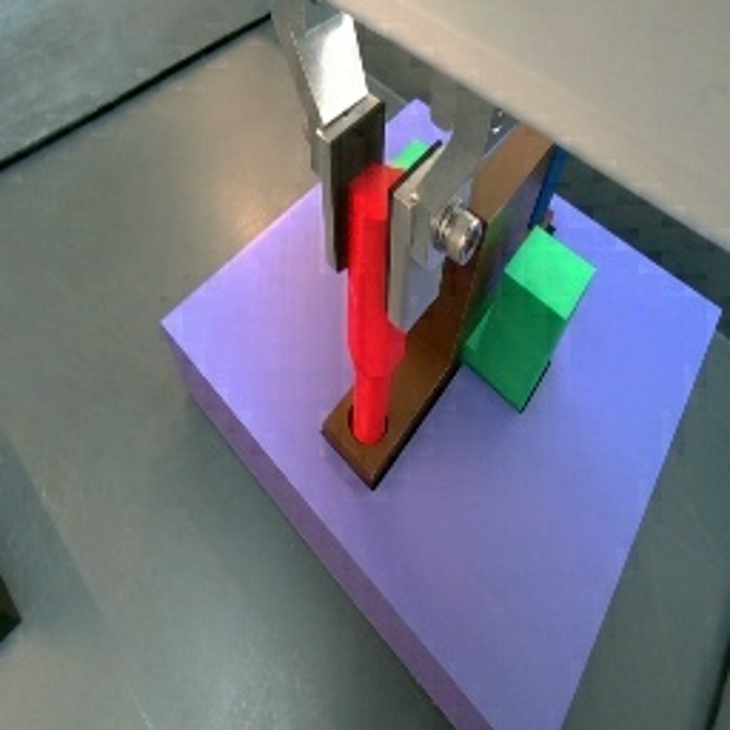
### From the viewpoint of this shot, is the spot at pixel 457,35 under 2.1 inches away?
no

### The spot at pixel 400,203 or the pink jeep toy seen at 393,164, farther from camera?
I don't see any pink jeep toy in this image.

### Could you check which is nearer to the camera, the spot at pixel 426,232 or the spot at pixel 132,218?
the spot at pixel 426,232

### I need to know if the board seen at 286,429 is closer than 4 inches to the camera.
no

